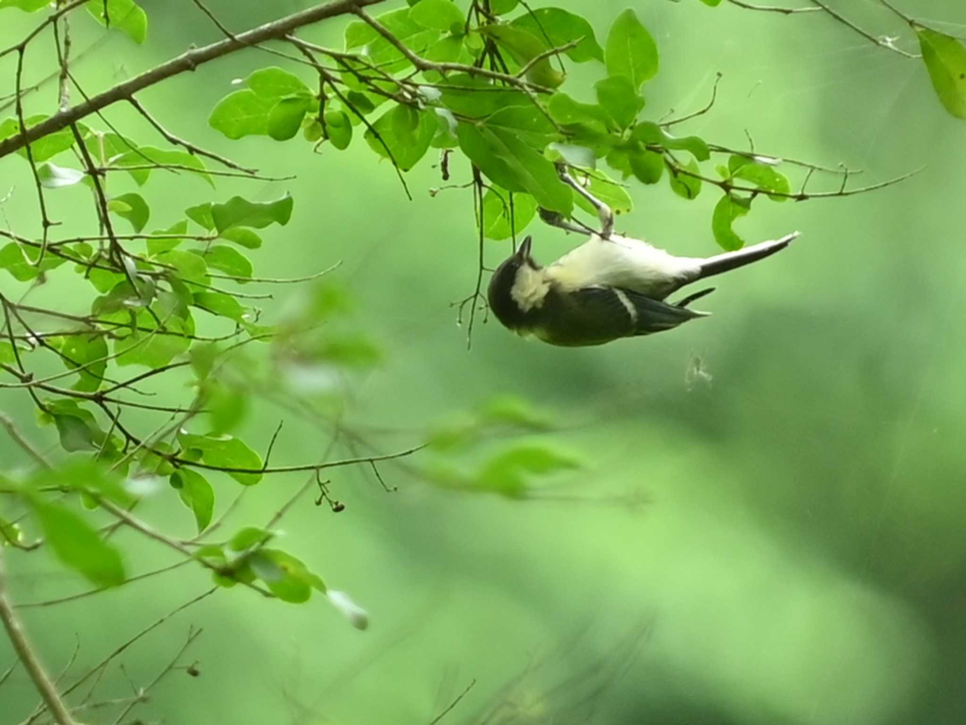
Please report the distance between the lens and the point at (882, 117). Reply in plain English.
I'd say 37in.
How far are the bird hanging upside down at (606, 286) and the small green leaf at (162, 160) from each other? Reply in plain English.
They're about 8in apart.
Say the depth of the green leaf at (515, 165). Reply in plain English.
The depth is 21in.
How far off is the small green leaf at (162, 160) from whoever took this picture? Reply in plain English.
Roughly 24in from the viewpoint.
what's the real distance the green leaf at (515, 165) to the point at (937, 286)
Reply in plain English.
Straight line: 18in.
Based on this photo, what's the distance between the point at (882, 117) and the point at (809, 490)? Reply in plain English.
Roughly 9in in a straight line.
